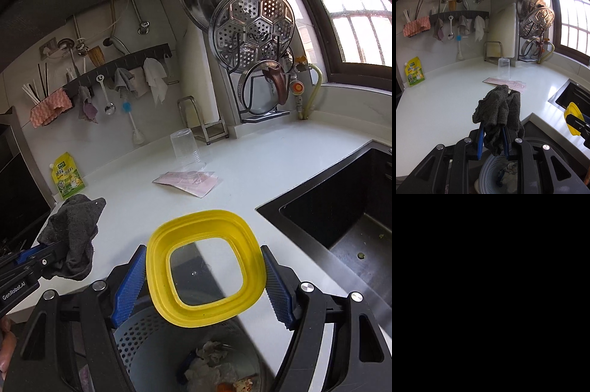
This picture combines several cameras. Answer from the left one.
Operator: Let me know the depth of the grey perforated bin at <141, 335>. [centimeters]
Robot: 25.9 centimeters
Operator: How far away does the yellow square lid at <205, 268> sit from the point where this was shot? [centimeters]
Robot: 19.7 centimeters
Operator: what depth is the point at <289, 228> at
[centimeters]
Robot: 20.3 centimeters
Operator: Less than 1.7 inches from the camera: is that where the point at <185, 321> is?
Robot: no
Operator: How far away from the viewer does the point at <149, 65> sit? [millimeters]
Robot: 546 millimeters
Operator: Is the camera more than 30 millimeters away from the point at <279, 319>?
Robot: yes
